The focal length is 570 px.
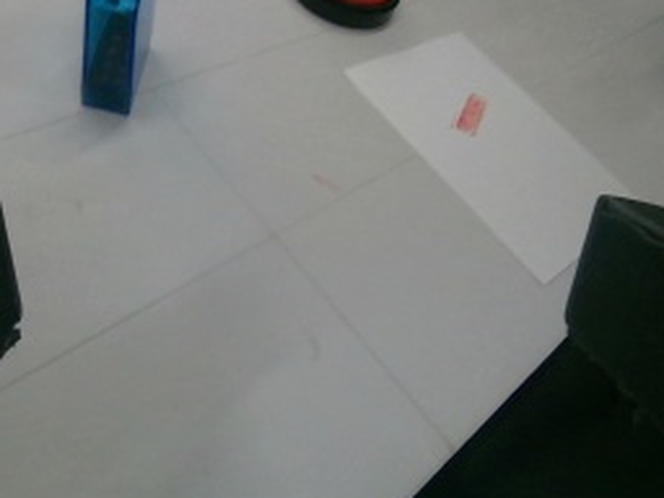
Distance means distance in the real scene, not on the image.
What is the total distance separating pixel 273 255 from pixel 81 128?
0.097 meters

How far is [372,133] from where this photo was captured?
0.288 m

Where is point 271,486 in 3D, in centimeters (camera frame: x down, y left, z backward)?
(7.7, 2.0, -17.8)

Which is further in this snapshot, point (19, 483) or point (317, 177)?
point (317, 177)

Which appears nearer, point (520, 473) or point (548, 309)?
point (520, 473)

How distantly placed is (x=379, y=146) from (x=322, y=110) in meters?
0.034

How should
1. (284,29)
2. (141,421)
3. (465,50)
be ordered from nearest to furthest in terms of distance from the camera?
(141,421)
(284,29)
(465,50)

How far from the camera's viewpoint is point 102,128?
229 millimetres

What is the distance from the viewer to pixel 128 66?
0.713ft

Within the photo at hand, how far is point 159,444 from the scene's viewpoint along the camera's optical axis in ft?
0.561

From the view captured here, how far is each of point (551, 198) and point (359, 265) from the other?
0.128m

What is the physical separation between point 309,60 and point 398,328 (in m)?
0.154

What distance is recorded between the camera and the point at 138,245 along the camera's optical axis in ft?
0.677

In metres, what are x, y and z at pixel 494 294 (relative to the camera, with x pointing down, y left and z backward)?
(0.020, -0.070, -0.260)

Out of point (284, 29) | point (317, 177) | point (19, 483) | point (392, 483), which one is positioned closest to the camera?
point (19, 483)

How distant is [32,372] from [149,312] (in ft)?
0.142

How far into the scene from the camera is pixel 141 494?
161 mm

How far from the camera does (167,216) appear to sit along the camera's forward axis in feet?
0.716

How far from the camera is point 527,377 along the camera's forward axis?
24.6 cm

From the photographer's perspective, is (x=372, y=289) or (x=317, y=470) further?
(x=372, y=289)

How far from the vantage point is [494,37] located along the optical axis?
37.9 cm

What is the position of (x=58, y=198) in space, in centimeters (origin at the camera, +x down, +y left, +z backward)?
(-2.0, 10.5, -20.4)

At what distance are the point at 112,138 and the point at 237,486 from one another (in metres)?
0.148
